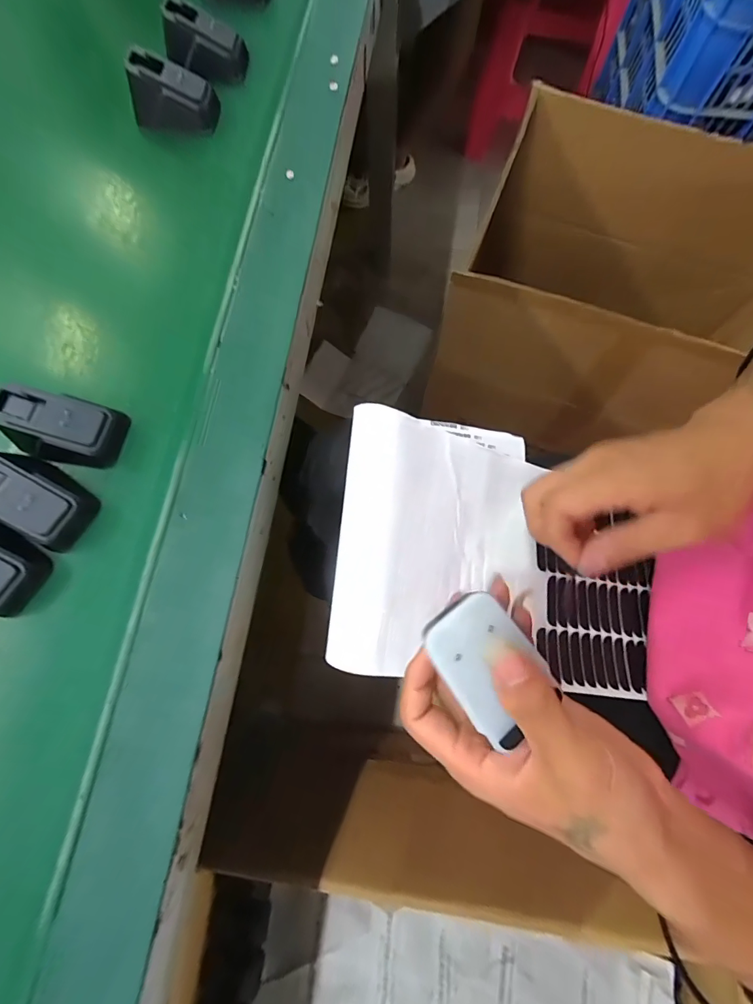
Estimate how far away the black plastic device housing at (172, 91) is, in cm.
35.9
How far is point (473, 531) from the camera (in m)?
0.288
